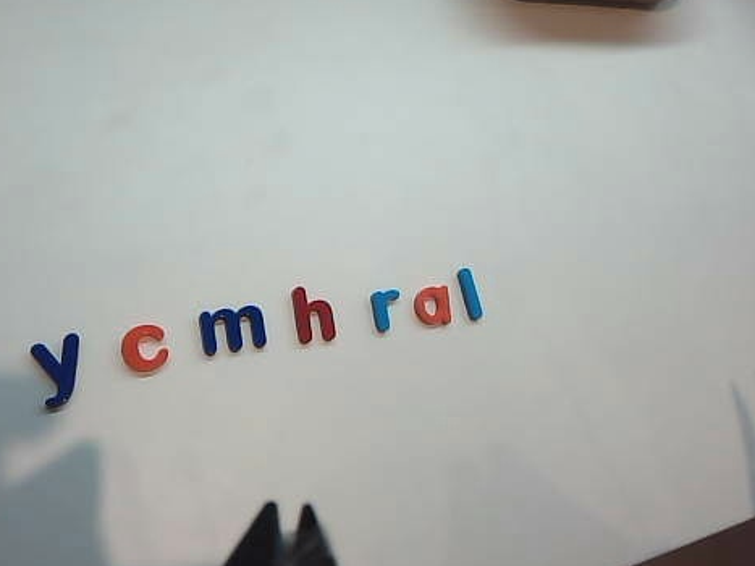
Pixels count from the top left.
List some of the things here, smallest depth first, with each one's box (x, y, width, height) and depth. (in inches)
1. dark blue letter: [31, 333, 48, 76]; 14.3 in
2. red letter: [121, 325, 49, 49]; 14.9 in
3. dark blue letter: [199, 306, 68, 50]; 15.7 in
4. red letter: [291, 286, 45, 58]; 16.2 in
5. red letter: [414, 286, 37, 41]; 17.2 in

